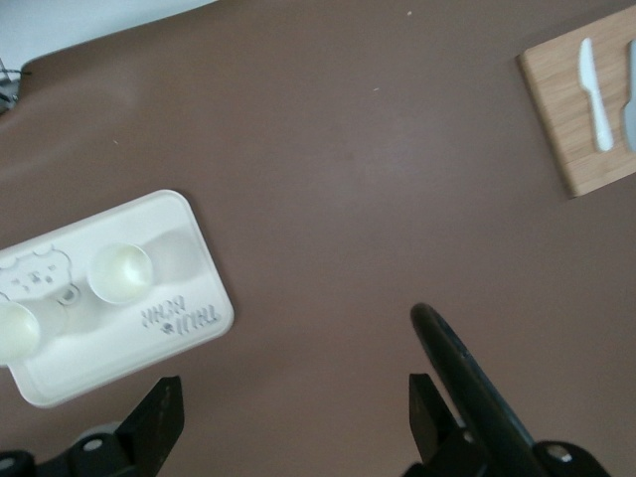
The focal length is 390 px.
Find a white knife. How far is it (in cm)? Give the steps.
Location: (588, 79)
Edges: (581, 43), (605, 151)
Size in the image = √((605 − 581)² + (151 − 43)²) = 111 px
Actual size ≈ 17.0 cm
Distance from the camera = focal length × actual size ÷ size in the image = 390 × 17.0 ÷ 111 = 59.7 cm
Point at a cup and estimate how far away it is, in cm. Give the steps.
Location: (120, 268)
Edges: (87, 273), (152, 273)
Size in the image = 152 − 87 = 65 px
Actual size ≈ 8.7 cm
Distance from the camera = focal length × actual size ÷ size in the image = 390 × 8.7 ÷ 65 = 52.2 cm
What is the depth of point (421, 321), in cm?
15.4
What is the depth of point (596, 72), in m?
0.585
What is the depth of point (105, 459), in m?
0.097
